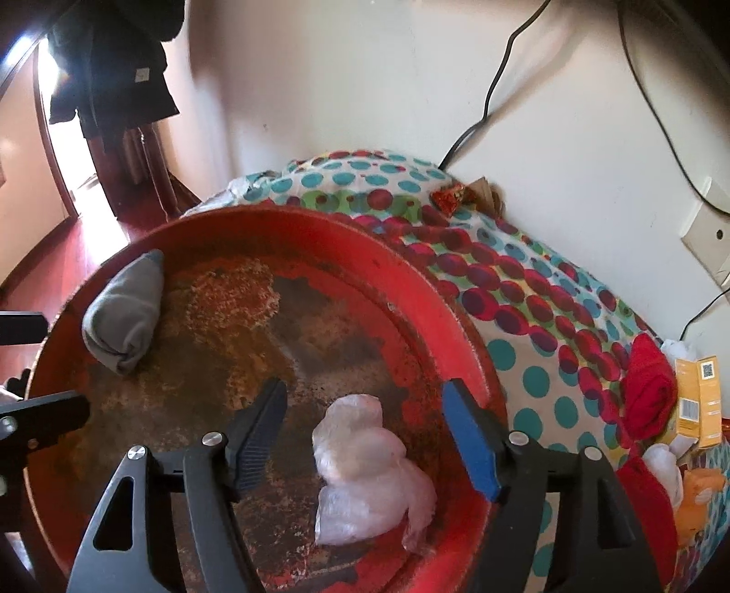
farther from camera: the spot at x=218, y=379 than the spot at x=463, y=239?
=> no
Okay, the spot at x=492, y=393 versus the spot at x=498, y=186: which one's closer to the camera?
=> the spot at x=492, y=393
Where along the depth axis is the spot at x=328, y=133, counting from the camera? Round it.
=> 0.41 m
